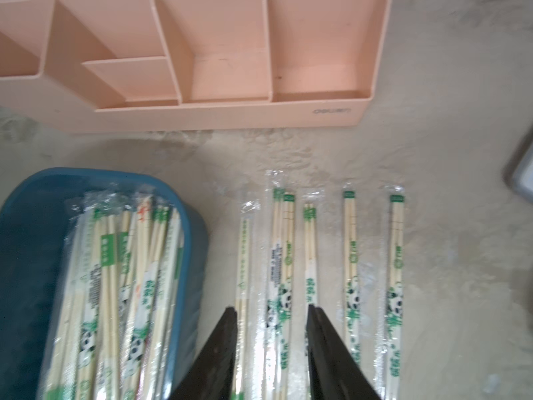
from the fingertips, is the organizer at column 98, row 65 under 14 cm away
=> No
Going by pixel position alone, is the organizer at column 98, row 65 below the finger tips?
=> No
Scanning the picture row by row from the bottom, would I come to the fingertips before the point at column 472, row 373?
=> No
